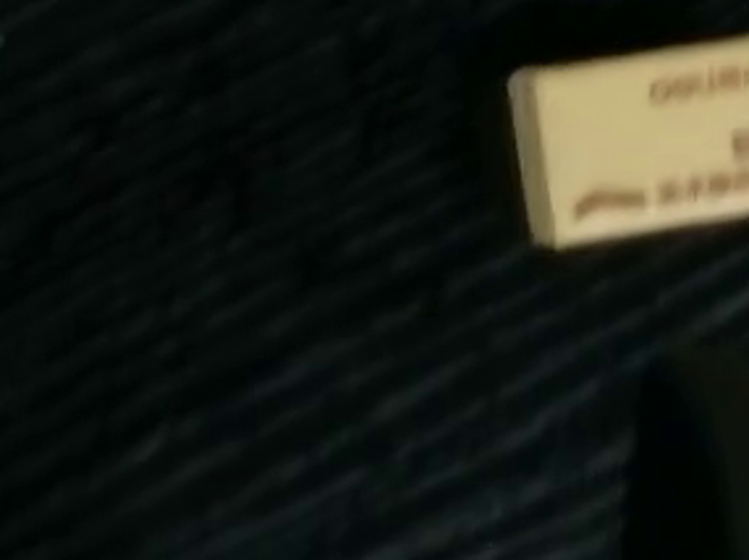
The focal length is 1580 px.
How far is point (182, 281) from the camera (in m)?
0.208
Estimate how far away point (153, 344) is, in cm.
20.7
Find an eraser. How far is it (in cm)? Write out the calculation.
Pixel: (656, 137)
Opposite edges: (641, 52), (668, 230)
Size in pixels = √((668 − 641)² + (230 − 52)²) = 180 px
Actual size ≈ 2.3 cm
Depth = focal length × actual size / size in pixels = 1580 × 2.3 / 180 = 20.2 cm
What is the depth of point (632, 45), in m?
0.214
